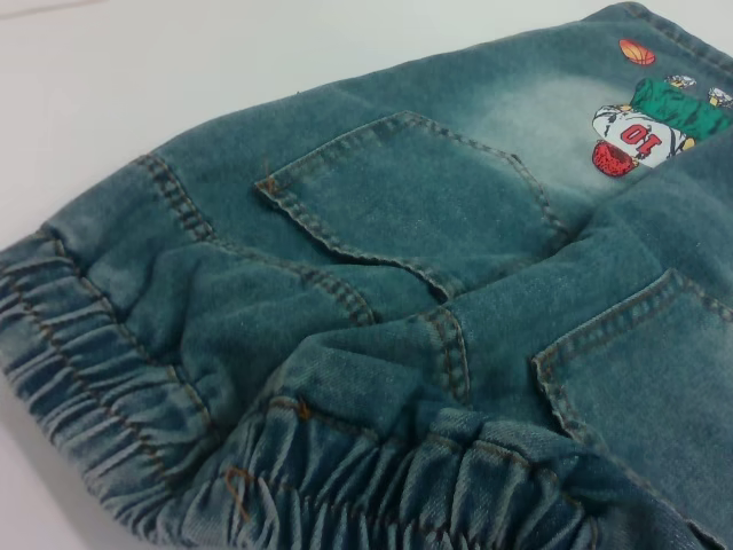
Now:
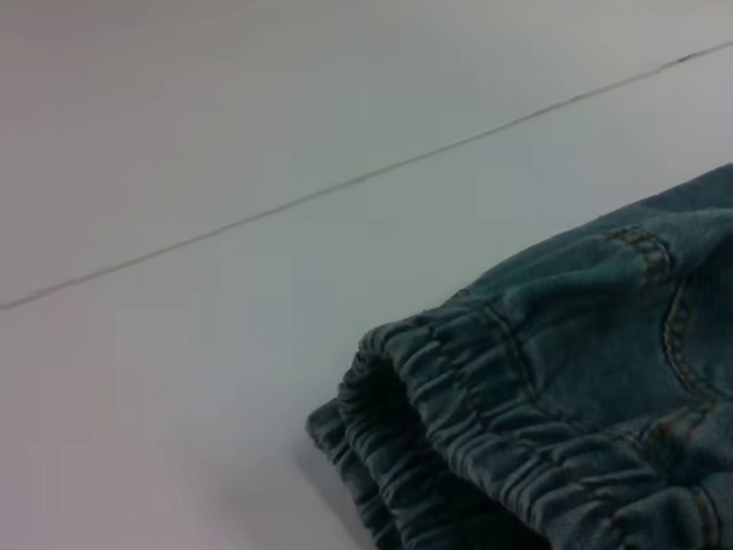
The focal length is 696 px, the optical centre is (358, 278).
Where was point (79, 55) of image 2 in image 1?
out of view
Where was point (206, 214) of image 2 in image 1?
out of view
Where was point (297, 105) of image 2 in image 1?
out of view
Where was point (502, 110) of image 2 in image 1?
out of view
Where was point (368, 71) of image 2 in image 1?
out of view
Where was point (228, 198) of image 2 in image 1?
out of view
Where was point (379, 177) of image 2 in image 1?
[64, 17]
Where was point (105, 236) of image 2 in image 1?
out of view
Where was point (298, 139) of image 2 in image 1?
out of view
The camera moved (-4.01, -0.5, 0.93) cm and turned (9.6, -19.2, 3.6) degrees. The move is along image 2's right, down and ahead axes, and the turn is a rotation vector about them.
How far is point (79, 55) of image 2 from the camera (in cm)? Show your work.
Match in image 1: out of view, so can't triangulate
Estimated depth ≈ 59.4 cm
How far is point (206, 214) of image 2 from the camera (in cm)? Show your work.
Match in image 1: out of view, so can't triangulate
Estimated depth ≈ 39.2 cm
